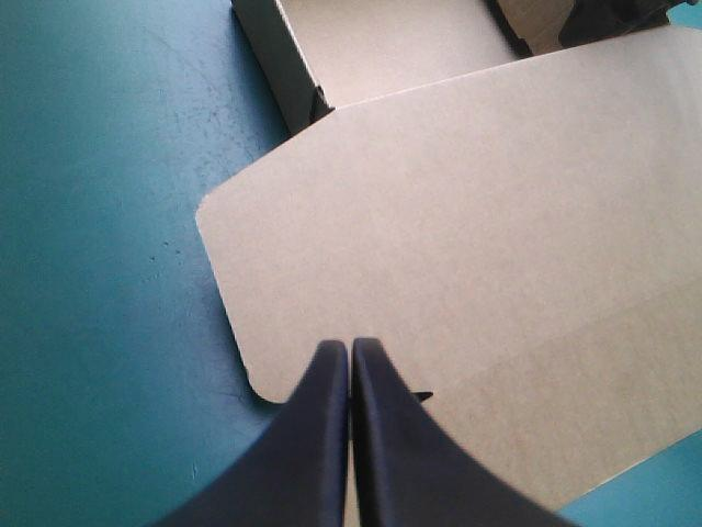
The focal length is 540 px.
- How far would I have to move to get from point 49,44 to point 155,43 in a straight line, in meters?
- 0.077 meters
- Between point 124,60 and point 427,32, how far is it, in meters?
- 0.262 meters
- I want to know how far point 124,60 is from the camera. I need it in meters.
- 0.431 meters
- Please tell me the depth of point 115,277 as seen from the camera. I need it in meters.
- 0.360 meters
